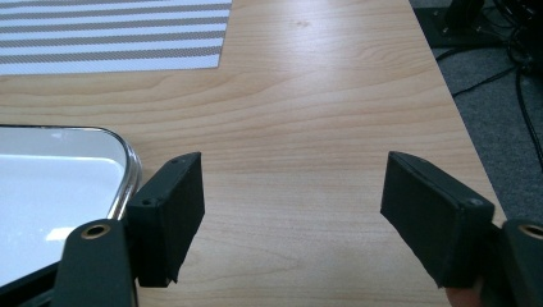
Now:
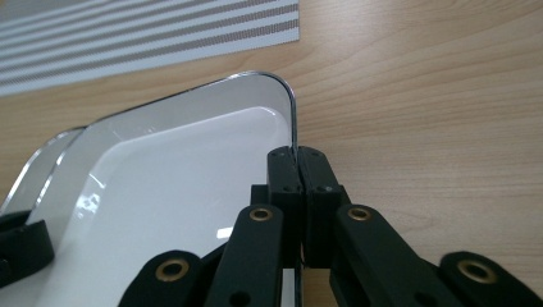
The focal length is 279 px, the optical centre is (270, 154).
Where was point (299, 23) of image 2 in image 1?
[221, 50]
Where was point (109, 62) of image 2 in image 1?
[15, 59]
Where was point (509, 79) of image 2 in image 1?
[389, 132]
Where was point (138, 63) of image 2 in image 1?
[49, 66]
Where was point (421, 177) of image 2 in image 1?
[299, 218]
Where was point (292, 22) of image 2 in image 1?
[215, 48]
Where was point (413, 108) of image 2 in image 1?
[305, 149]
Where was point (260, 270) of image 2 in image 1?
on the gripper
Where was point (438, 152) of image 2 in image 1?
[318, 195]
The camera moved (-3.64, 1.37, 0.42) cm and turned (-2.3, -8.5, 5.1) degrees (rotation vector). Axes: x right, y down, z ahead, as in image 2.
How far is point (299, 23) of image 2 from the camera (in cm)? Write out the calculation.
Same point in image 1: (221, 50)
Lens distortion: small
With the camera's turn undone = (221, 50) rotated by (2.3, 8.5, -5.1) degrees = (253, 42)
Shift in x = 253 − 299 = -46 px
Pixels from centre = 253 − 270 = -17 px
Depth = (focal length × move right − pixels from centre × move ahead) / shift = (279 × (-3.64) − (-17) × 0.42) / (-46) = (-1015.56 − (-7.14)) / (-46) = -1008.42 / (-46) = 21.9 cm
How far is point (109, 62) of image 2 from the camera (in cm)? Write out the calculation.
Same point in image 1: (15, 59)
Lens distortion: small
With the camera's turn undone = (15, 59) rotated by (2.3, 8.5, -5.1) degrees = (73, 77)
Shift in x = 73 − 109 = -36 px
Pixels from centre = 73 − 270 = -197 px
Depth = (focal length × move right − pixels from centre × move ahead) / shift = (279 × (-3.64) − (-197) × 0.42) / (-36) = (-1015.56 − (-82.74)) / (-36) = -932.82 / (-36) = 25.9 cm
